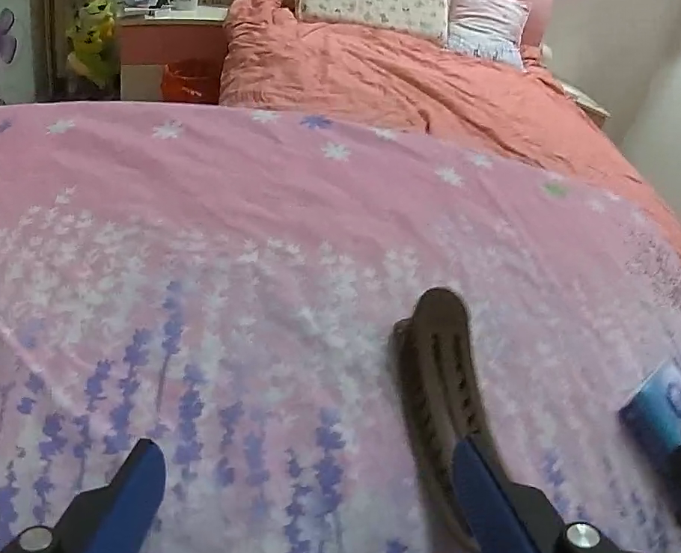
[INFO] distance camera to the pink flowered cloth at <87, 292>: 17 cm
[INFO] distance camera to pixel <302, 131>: 31 cm
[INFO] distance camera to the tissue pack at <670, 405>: 17 cm
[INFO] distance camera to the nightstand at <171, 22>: 150 cm
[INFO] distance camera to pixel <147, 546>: 11 cm
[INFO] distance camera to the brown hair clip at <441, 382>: 17 cm
